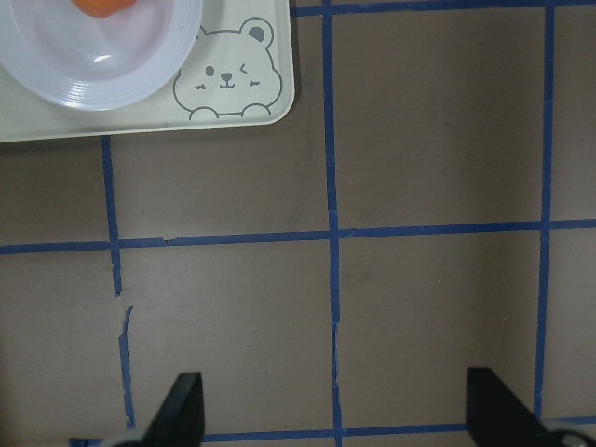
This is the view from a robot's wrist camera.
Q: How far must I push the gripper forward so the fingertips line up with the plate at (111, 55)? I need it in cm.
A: 31.7 cm
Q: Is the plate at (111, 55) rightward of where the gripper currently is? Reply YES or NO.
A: NO
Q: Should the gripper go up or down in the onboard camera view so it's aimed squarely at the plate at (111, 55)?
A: up
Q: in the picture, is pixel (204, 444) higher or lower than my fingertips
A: lower
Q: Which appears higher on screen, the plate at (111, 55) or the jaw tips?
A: the plate at (111, 55)
